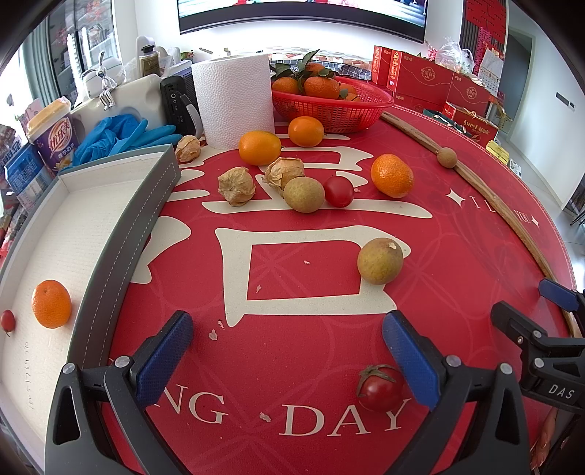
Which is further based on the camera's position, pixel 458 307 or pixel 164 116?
pixel 164 116

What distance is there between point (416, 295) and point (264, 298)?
3.58 inches

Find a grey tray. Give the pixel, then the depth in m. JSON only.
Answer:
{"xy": [143, 216], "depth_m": 0.133}

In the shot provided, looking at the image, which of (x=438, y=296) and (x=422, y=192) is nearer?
(x=438, y=296)

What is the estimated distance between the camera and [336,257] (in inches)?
5.32

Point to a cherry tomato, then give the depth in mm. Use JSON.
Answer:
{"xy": [380, 387], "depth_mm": 81}

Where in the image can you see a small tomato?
(7, 320)

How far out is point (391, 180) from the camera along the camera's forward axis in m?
0.148

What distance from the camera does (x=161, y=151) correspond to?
0.530ft

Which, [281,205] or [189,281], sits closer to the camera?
[189,281]

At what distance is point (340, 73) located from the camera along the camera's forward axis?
107.9cm

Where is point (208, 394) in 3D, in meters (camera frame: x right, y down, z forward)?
(-0.038, 0.071, 0.088)

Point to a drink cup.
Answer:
[52, 135]

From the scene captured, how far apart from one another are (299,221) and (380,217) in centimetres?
6.1

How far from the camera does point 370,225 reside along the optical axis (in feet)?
0.494

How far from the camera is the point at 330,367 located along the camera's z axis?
98mm

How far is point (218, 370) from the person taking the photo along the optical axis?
0.096m

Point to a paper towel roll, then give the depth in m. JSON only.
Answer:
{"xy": [234, 98], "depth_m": 0.169}

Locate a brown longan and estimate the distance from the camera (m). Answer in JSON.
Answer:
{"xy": [380, 260], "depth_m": 0.109}

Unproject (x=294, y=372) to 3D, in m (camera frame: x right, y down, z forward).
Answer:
(0.004, 0.059, 0.097)

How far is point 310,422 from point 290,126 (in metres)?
0.231

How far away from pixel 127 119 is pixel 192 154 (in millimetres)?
123

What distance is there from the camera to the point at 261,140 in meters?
0.170
